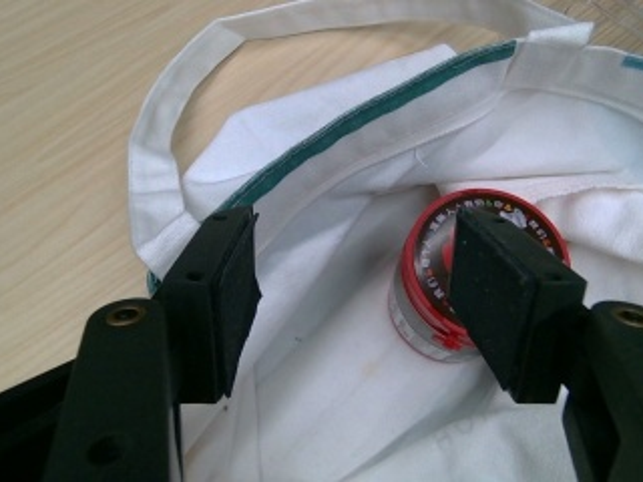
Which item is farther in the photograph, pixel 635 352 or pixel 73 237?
pixel 73 237

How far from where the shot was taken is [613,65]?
184mm

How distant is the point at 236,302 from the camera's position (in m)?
0.092

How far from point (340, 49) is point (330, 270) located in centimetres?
16.6

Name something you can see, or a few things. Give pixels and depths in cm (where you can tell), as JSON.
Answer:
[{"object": "tub", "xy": [491, 213]}, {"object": "bag", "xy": [352, 151], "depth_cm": 18.5}]

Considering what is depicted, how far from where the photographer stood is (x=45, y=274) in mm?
259

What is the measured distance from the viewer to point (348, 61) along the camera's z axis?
0.306 metres

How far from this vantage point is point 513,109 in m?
0.216

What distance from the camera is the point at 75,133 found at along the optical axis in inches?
11.62

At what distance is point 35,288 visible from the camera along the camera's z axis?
0.256 meters

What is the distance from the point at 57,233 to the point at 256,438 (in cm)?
17.5

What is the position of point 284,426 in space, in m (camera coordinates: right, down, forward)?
(-0.019, 0.094, 0.219)

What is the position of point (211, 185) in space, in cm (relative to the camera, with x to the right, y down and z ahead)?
(-5.4, -2.8, 21.7)

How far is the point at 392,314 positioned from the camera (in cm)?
22.2

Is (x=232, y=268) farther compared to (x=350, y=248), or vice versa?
(x=350, y=248)

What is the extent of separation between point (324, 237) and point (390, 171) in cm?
4.3

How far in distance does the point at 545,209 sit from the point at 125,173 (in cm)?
24.7
